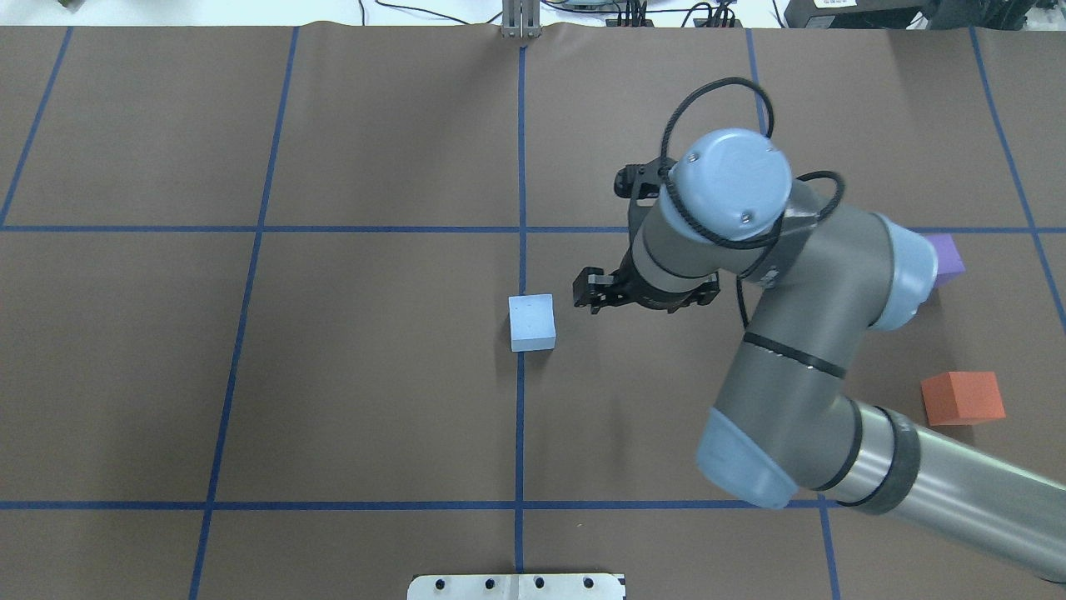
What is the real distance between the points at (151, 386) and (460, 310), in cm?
43.4
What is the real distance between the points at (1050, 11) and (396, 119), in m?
1.342
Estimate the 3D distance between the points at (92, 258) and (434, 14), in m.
0.763
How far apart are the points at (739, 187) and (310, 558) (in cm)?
67.7
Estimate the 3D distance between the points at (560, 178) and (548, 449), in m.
0.424
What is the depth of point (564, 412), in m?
0.802
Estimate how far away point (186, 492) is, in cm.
75.9
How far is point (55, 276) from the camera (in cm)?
85.9
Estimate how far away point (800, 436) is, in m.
0.402
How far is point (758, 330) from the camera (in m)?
0.422
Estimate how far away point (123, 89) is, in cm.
97.9
